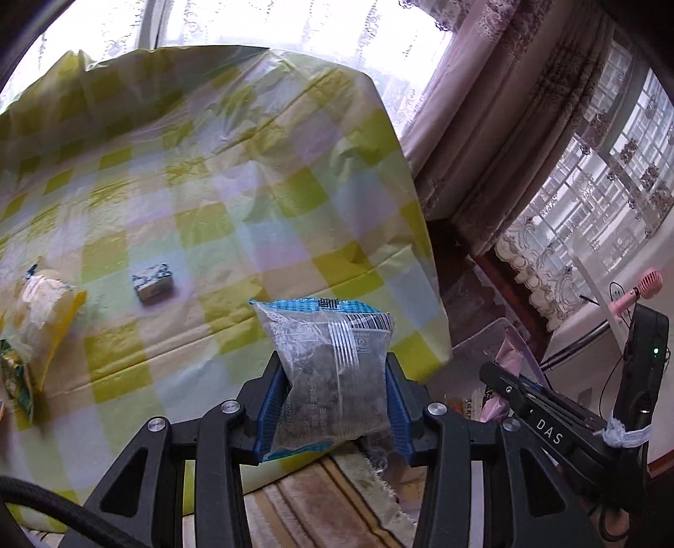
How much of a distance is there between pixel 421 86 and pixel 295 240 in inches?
39.35

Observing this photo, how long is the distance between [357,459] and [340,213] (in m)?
0.236

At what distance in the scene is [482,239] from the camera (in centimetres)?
132.3

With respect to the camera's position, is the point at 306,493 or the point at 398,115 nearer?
the point at 306,493

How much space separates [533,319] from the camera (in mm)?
1324

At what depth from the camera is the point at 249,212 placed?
25.8 cm

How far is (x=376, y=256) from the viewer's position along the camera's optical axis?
26.6cm

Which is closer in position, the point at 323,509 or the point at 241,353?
the point at 323,509

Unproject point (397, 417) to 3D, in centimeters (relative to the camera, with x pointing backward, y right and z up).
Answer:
(-8.3, 2.3, -4.5)

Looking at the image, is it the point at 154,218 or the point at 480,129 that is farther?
the point at 480,129

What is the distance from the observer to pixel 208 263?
214 mm

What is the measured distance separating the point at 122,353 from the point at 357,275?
0.224 metres

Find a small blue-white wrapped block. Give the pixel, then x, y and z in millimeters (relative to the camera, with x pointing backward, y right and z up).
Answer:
(154, 283), at (-173, -142, 6)

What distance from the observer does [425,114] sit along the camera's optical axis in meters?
0.732

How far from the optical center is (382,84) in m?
0.713

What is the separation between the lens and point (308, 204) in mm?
280

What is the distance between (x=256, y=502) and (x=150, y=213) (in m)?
0.284

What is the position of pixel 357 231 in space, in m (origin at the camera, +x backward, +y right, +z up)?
(-0.268, 0.025, 0.063)
